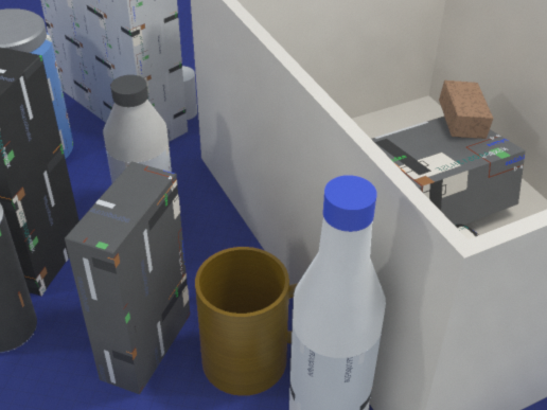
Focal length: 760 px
Is the box located at (14,153) more in the foreground than the bottle located at (337,323)?

No

Tell me the distance between the camera and the mug located at (244,339). Use cm.

55.5

Tell me how far into the scene the point at (451,239) sits, measured from the camera. Use cm.

42.2

Estimate the distance between the camera and the point at (369,373). Use cm.

51.9

Give the depth of the point at (388,351) relative to the camera. Use cm.

53.6

I'd like to know the distance between the box located at (14,153) and the mug located at (244,339). Use cm.

22.6

Is distance camera to the point at (262,335) smaller than 30 centimeters?

No

